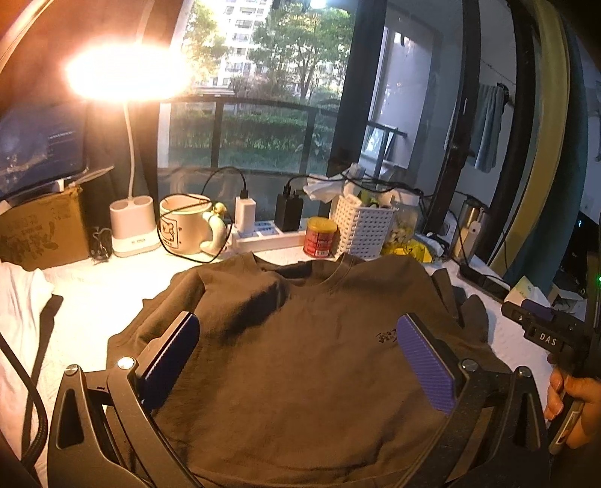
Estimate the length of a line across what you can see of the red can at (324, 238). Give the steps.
True size: about 6.0 cm
Opposite edges: (305, 235), (336, 240)
Apparent size = sqrt((336 - 305)^2 + (240 - 235)^2) = 31 px
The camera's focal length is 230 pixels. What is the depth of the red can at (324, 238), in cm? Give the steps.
Depth = focal length * true size / apparent size = 230 * 6.0 / 31 = 44.5 cm
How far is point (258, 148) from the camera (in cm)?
46.2
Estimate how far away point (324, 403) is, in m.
0.190
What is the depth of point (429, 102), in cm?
158.9
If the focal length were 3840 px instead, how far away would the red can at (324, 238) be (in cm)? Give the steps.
Depth = focal length * true size / apparent size = 3840 * 6.0 / 31 = 743.2 cm
